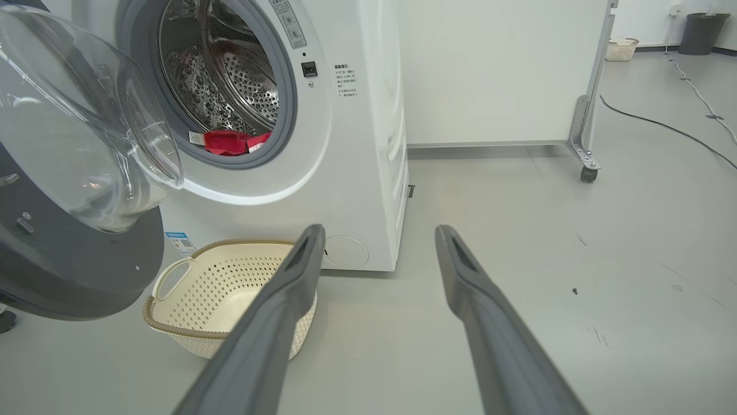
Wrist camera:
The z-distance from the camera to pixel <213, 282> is 663 millimeters.
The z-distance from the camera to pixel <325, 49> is 414 millimeters.
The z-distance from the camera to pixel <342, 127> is 475 millimeters.
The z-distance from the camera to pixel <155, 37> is 483 millimeters.
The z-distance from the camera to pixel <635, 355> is 454 millimeters.
